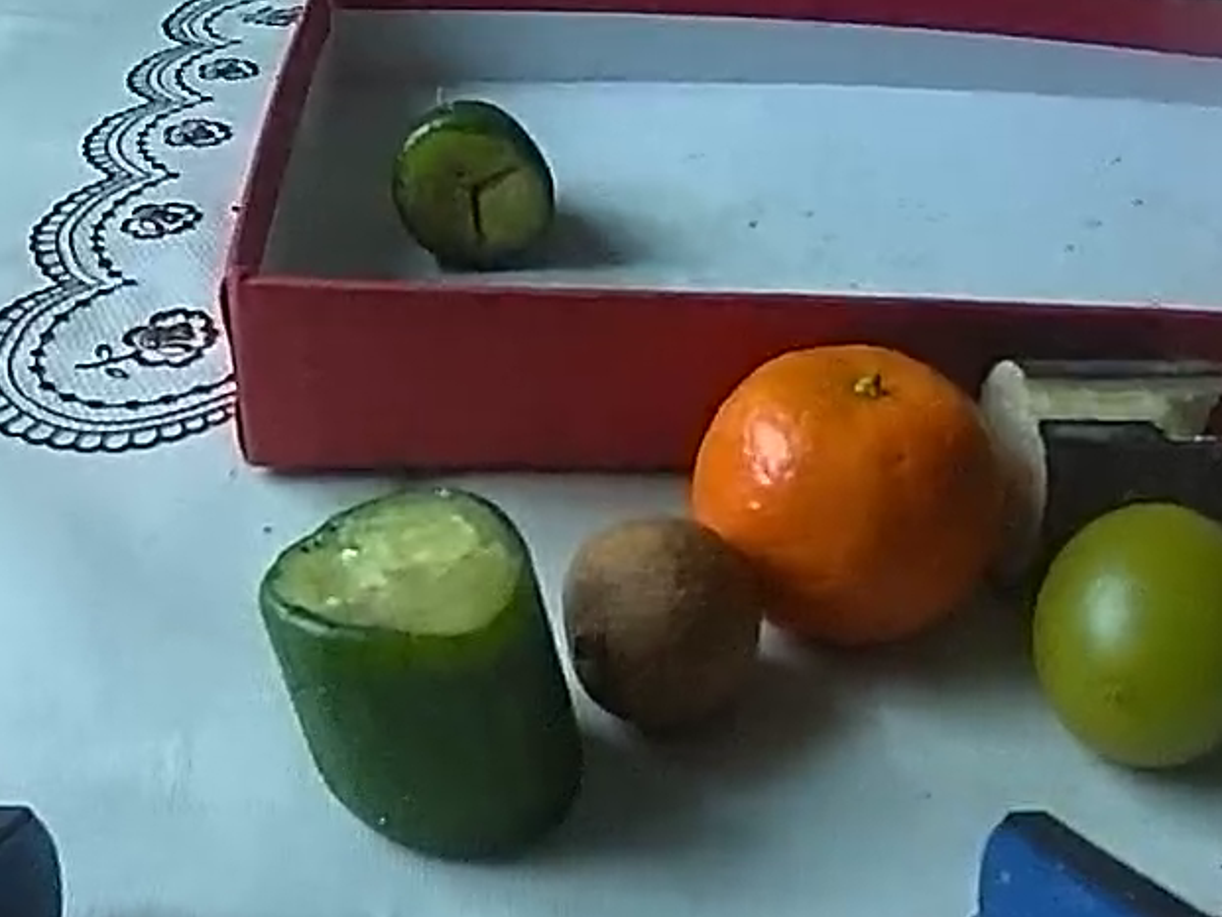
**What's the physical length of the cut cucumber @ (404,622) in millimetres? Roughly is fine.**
43 millimeters.

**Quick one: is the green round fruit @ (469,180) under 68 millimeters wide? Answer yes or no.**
Yes.

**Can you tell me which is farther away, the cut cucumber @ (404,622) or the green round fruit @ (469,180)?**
The green round fruit.

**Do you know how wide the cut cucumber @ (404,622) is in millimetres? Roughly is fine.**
30 millimeters.

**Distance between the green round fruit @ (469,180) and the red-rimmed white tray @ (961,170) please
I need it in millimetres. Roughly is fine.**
131 millimeters.

